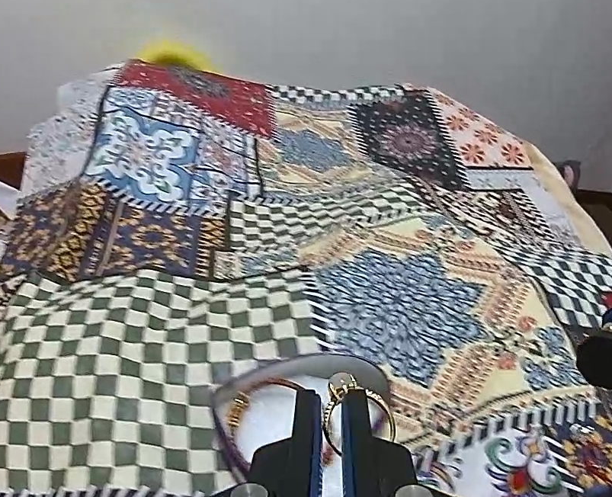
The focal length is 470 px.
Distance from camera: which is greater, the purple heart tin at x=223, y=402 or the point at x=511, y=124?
point at x=511, y=124
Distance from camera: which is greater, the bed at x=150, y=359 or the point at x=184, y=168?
point at x=184, y=168
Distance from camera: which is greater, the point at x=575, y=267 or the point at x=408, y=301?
point at x=575, y=267
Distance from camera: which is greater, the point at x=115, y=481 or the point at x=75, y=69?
point at x=75, y=69
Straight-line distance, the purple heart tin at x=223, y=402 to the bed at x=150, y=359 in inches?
2.7
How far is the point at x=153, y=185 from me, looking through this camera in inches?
18.9
